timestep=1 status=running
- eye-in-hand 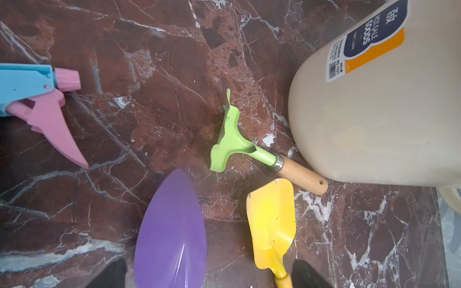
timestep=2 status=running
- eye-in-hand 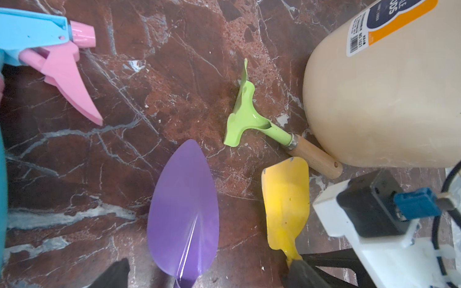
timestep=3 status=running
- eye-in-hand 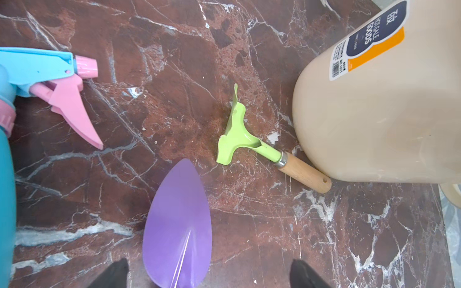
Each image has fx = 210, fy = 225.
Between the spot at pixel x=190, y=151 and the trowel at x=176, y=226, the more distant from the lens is the spot at pixel x=190, y=151.
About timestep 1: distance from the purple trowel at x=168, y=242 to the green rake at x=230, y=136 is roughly 0.113 metres
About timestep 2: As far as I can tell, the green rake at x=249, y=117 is 0.218 metres from the camera.
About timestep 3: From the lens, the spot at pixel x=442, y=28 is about 0.169 metres away.
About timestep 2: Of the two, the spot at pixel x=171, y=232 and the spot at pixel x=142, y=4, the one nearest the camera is the spot at pixel x=171, y=232.
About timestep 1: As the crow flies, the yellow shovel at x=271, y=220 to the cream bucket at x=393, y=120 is 0.142 metres.
